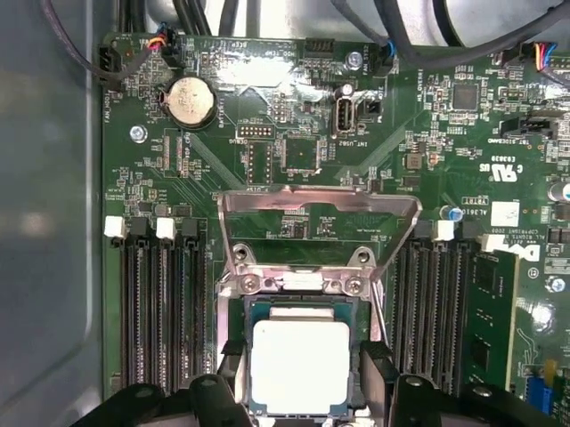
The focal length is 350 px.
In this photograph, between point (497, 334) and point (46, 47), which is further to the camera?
point (497, 334)

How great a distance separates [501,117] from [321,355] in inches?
5.37

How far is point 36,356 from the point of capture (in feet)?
0.397

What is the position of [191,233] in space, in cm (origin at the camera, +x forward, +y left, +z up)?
(14.3, 3.8, -0.6)

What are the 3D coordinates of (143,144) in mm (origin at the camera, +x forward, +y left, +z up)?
(157, 63, 33)

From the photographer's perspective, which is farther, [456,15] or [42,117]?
[456,15]

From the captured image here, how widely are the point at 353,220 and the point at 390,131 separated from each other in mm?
44

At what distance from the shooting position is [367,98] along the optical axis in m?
0.159

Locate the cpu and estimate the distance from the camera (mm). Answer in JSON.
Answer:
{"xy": [301, 363], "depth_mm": 155}

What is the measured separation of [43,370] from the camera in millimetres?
125

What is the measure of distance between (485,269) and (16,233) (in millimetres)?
176

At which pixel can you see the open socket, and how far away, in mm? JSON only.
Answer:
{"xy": [256, 307], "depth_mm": 158}

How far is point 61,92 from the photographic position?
130 mm

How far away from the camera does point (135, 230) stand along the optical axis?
14.3cm

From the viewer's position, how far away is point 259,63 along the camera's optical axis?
0.515 ft

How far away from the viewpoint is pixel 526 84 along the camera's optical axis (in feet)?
0.529

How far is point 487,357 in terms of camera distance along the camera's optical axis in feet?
0.476

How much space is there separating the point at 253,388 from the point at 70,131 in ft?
0.434

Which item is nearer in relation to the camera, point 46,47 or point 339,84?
point 46,47
